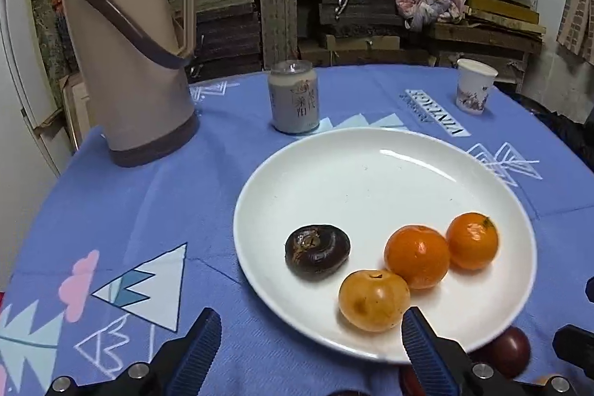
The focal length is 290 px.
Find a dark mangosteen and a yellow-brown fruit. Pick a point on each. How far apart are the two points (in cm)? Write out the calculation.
Dark mangosteen: pixel (317, 251), depth ≈ 21.0 cm
Yellow-brown fruit: pixel (374, 300), depth ≈ 16.4 cm
Offset in the image plane ≈ 4.1 cm
Depth offset = 21.0 − 16.4 = 4.6 cm
Distance = √(offset in the image plane² + depth offset²) = √(4.1² + 4.6²) = 6.2 cm
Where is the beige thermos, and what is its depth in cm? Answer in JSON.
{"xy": [134, 72], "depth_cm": 28.0}
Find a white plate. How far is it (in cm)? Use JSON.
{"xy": [359, 168], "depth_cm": 30.9}
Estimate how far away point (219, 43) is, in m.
1.075
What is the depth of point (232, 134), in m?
0.395
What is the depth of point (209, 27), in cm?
100.6
